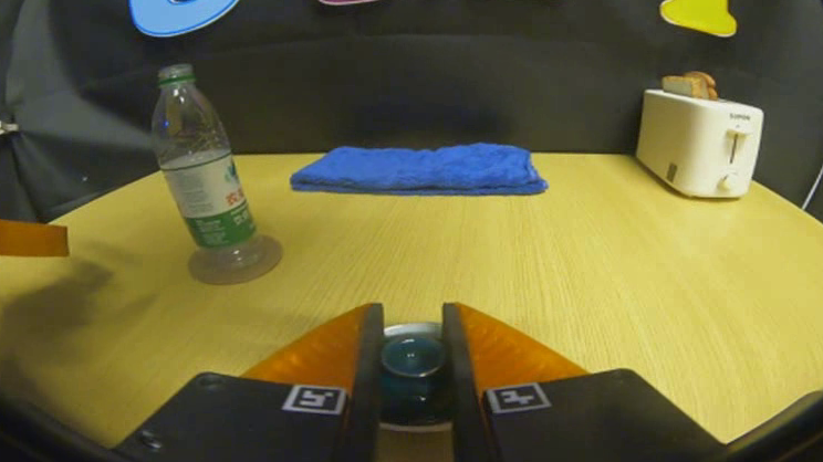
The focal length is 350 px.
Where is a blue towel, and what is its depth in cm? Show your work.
Position in the image: (475, 167)
Edge pixels: (303, 169), (533, 169)
Apparent size = 533 - 303 = 230 px
Real size ≈ 35.1 cm
Depth = focal length · real size / apparent size = 350 · 35.1 / 230 = 53.4 cm
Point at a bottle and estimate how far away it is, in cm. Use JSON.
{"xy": [238, 253], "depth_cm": 31.1}
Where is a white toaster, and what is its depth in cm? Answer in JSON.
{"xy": [700, 134], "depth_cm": 34.6}
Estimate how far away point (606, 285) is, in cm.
25.6
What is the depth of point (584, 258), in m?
0.304
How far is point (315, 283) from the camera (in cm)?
29.4
